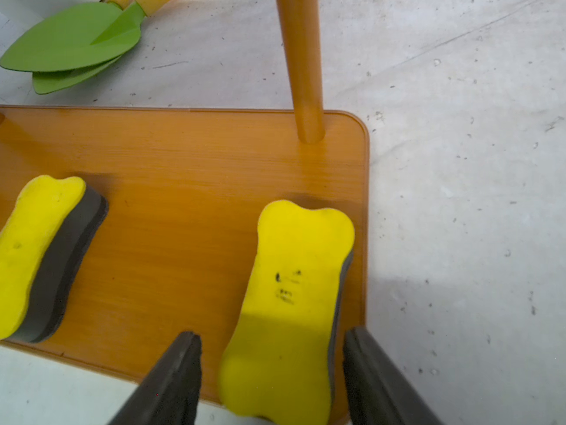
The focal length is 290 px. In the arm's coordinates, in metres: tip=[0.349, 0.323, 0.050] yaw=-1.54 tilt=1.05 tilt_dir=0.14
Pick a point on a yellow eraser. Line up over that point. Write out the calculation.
Yellow eraser: at (276, 367)
Spot straight below the gripper: (273, 346)
Error right in the image ≈ 0.001 m
Error up in the image ≈ -0.006 m
Image right, in the arm's axes = (cos(yaw), sin(yaw)) = (cos(-1.54), sin(-1.54)) = (0.031, -1.000)
Image up, in the arm's axes = (-sin(yaw), cos(yaw)) = (1.000, 0.031)
Move = error right × image right + error up × image up = 0.001 × (0.031, -1.000) + (-0.006) × (1.000, 0.031) = (-0.006, -0.001) m
New position = tip + move = (0.349, 0.323) + (-0.006, -0.001) = (0.343, 0.322) m
Length of the move = √((-0.006)² + (-0.001)²) = 0.006 m
Already lined up (within 0.02 m)? 0.006 < 0.02, so yes
